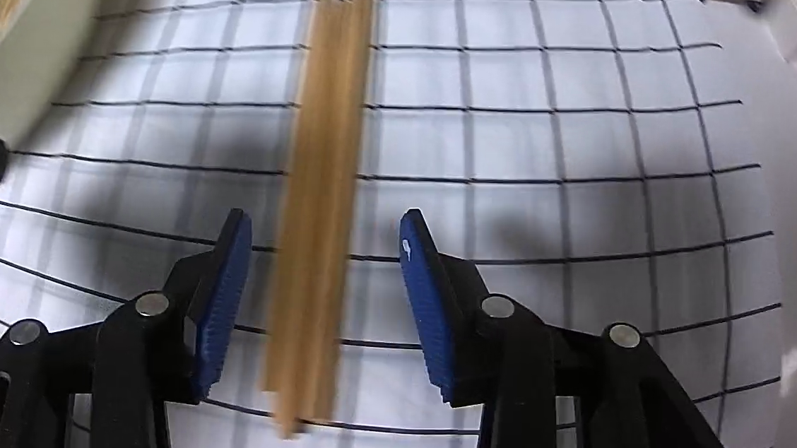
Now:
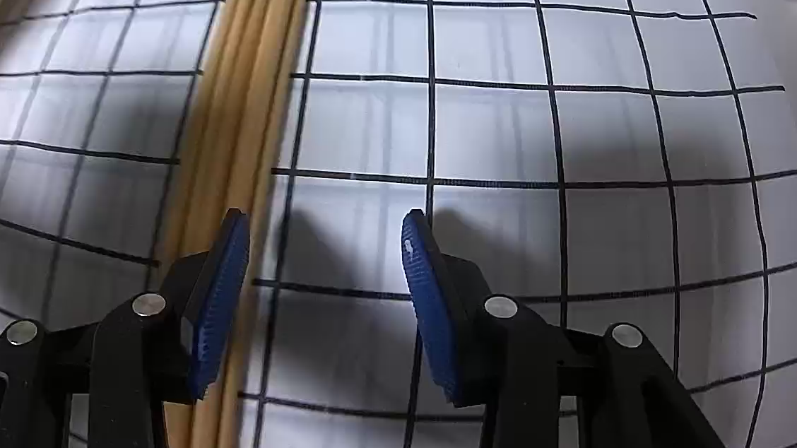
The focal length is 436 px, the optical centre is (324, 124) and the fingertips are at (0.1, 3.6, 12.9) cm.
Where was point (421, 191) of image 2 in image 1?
[462, 198]
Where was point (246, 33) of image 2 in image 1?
[325, 74]
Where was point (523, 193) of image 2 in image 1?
[537, 199]
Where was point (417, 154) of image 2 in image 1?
[459, 167]
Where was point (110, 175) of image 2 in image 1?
[225, 186]
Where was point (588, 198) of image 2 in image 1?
[587, 204]
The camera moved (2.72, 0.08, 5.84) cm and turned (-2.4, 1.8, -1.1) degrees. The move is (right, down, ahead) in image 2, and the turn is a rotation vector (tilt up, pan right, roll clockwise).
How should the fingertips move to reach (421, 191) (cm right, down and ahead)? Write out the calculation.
Match in image 1: (462, 198)
Lens distortion: too large to triangulate
Depth by eye ≈ 14.1 cm
Right of the camera = (x − centre x) × depth ÷ focal length = (421 − 324) × 14.1 ÷ 436 = 3.1 cm
Down from the camera = (y − centre y) × depth ÷ focal length = (191 − 124) × 14.1 ÷ 436 = 2.2 cm
Offset = (right, down, depth) − fingertips = (3.1, 2.2, 14.1) − (0.1, 3.6, 12.9) = (3.0, -1.4, 1.2) cm
Would the fingertips close on that exact spot? maybe
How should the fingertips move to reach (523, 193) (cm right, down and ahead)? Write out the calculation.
Match in image 1: (537, 199)
Lens distortion: too large to triangulate
Depth by eye ≈ 13.4 cm
Right of the camera ≈ 6.7 cm
Down from the camera ≈ 2.3 cm
Offset = (right, down, depth) − fingertips = (6.7, 2.3, 13.4) − (0.1, 3.6, 12.9) = (6.6, -1.3, 0.5) cm
Would the fingertips close on that exact spot? no
